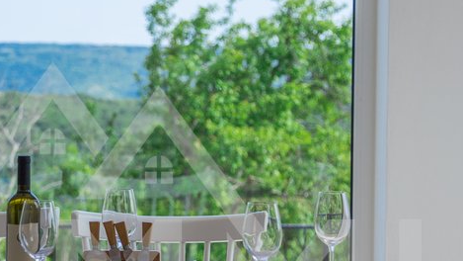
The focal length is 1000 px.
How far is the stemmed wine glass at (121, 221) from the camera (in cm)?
237.7
